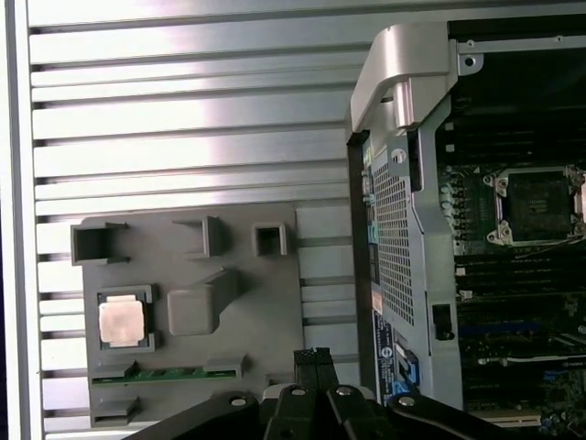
Query: Compute the norm of the vector from the surface at column 448, row 344 to the cpu seen at column 122, row 320.
Result: About 0.292m apart.
Query: what is distance between the long thin green memory stick seen at column 170, row 373 and the surface at column 114, row 371
Result: That's roughly 0.051m.
Query: What's the distance between the surface at column 18, row 256 and the surface at column 472, row 408?
Result: Roughly 0.480m.
Query: Depth of the cpu seen at column 122, row 320 from the viewer?
Result: Looks like 0.348m.
Query: Relative to the surface at column 448, row 344, how far back does the surface at column 22, row 417 sit?
Result: 0.171m.
